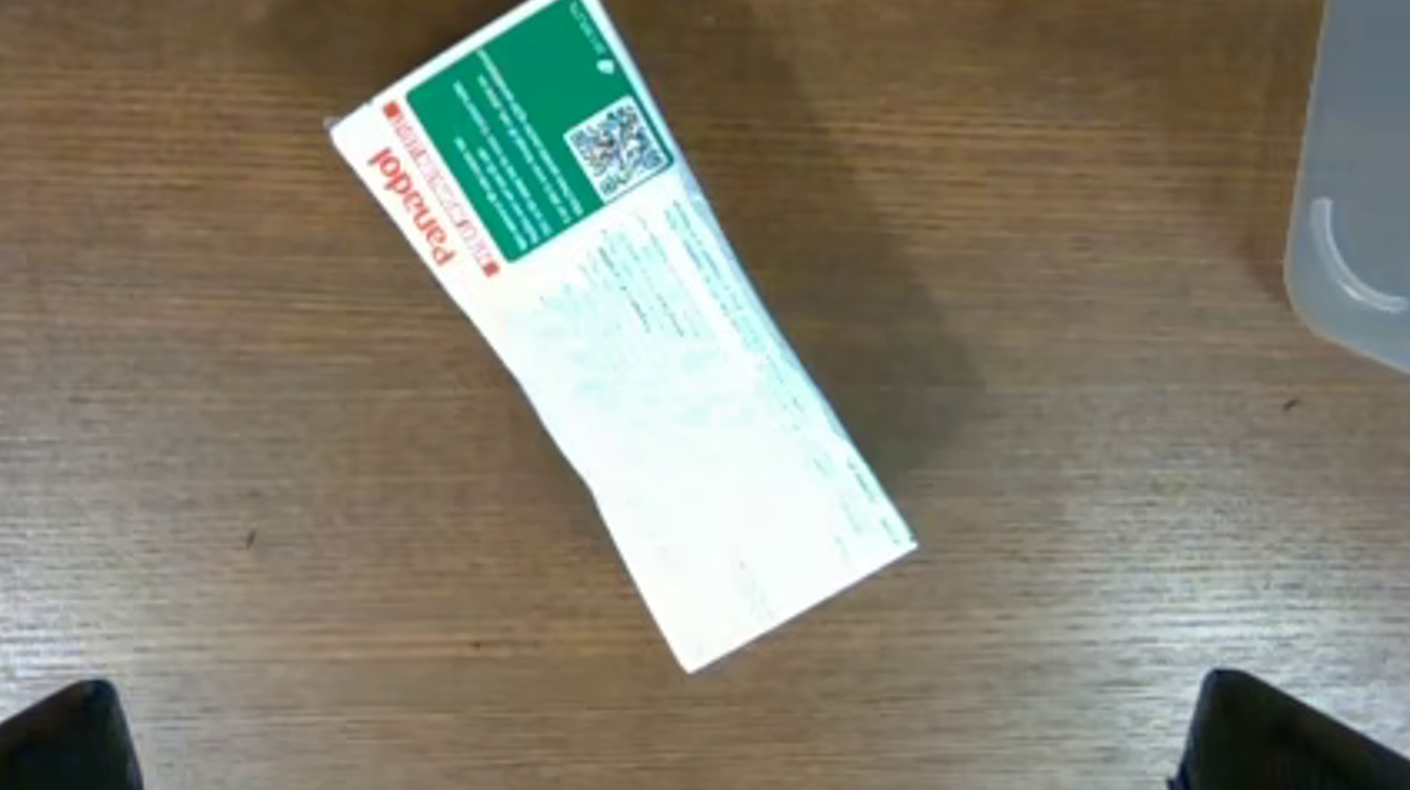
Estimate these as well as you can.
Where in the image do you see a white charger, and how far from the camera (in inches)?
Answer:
white charger not found
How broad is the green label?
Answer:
1.3 inches
